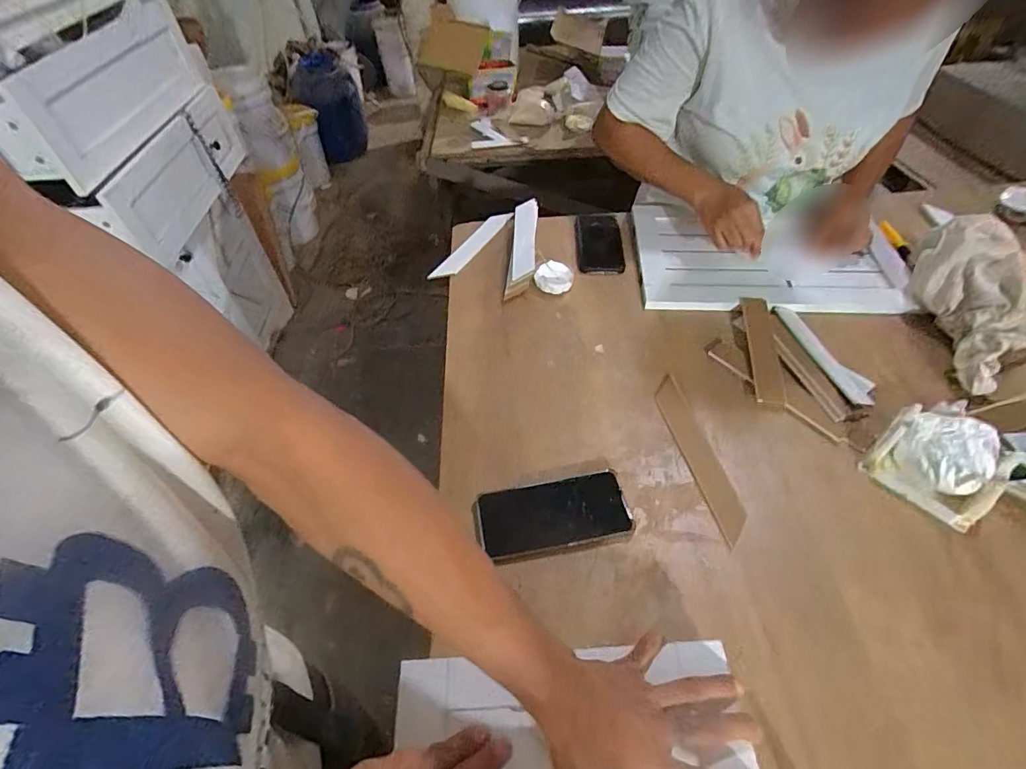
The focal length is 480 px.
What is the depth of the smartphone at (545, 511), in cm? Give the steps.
Edges: (477, 531), (626, 503)
Physical size parallel to the image plane ≈ 16.6 cm
Size in the image = √((626 - 477)² + (531 - 503)²) = 152 px
Distance = focal length · physical size / size in the image = 480 · 16.6 / 152 = 52.4 cm
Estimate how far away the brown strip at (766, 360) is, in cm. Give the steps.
Edges: (755, 298), (771, 408)
Physical size parallel to the image plane ≈ 15.7 cm
Size in the image = √((771 - 755)² + (408 - 298)²) = 111 px
Distance = focal length · physical size / size in the image = 480 · 15.7 / 111 = 67.9 cm
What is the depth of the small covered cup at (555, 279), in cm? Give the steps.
Edges: (533, 277), (573, 277)
Physical size parallel to the image plane ≈ 6.7 cm
Size in the image = 573 - 533 = 40 px
Distance = focal length · physical size / size in the image = 480 · 6.7 / 40 = 80.4 cm
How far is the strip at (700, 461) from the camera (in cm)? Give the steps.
Edges: (661, 381), (740, 535)
Physical size parallel to the image plane ≈ 21.1 cm
Size in the image = √((740 - 661)² + (535 - 381)²) = 173 px
Distance = focal length · physical size / size in the image = 480 · 21.1 / 173 = 58.5 cm
